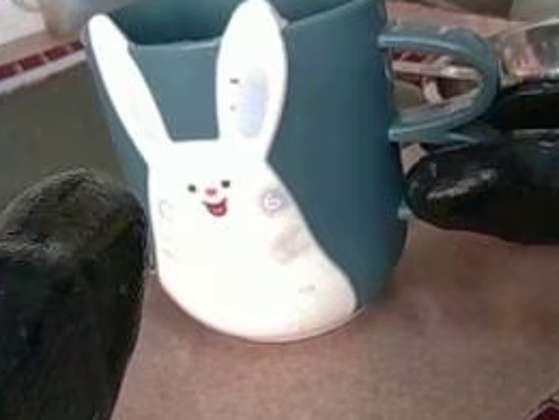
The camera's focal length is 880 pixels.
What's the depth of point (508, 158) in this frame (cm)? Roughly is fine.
21

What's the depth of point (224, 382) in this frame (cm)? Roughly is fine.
25

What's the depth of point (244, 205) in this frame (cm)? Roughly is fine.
23

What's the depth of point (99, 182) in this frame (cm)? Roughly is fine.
10

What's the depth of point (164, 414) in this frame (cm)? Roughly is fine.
24

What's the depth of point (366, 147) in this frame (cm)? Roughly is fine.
23

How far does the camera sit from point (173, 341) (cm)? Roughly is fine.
27

